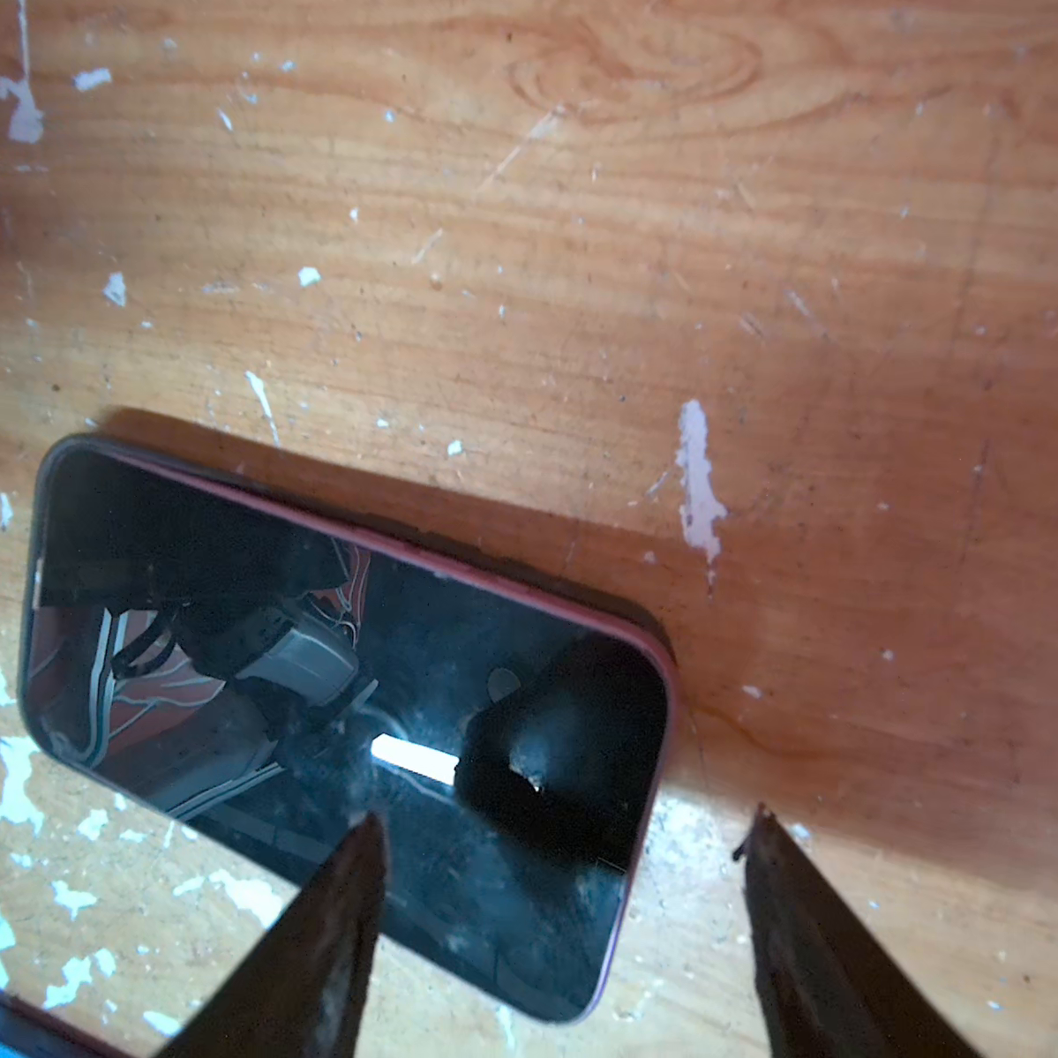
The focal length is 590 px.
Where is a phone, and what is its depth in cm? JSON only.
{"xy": [281, 671], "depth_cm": 13.0}
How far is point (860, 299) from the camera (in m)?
0.104
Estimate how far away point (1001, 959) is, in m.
0.109
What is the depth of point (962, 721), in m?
0.107
